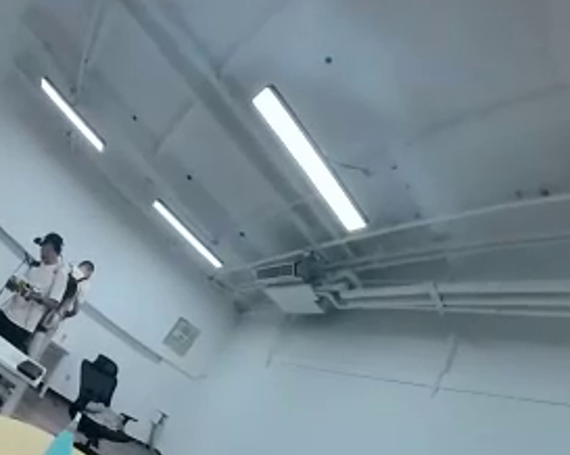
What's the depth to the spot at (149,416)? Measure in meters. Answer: 5.190 m
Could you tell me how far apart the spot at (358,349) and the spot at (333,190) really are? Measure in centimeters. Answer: 200.9 cm
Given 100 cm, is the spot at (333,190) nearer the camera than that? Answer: no
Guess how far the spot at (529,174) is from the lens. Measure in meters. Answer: 2.482 m
